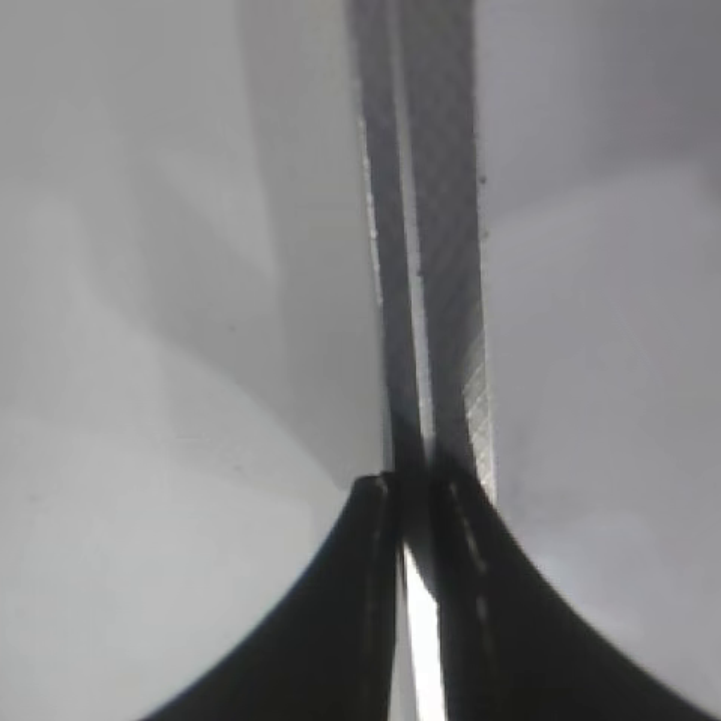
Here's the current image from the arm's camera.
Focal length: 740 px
What lateral and vertical jog brings the TCP onto the line toward the grey frame rail at (427, 242)? right by 0.1 cm / up by 4.4 cm
In the direction the gripper is pointing, how far off is the grey frame rail at (427, 242)? 1.5 cm
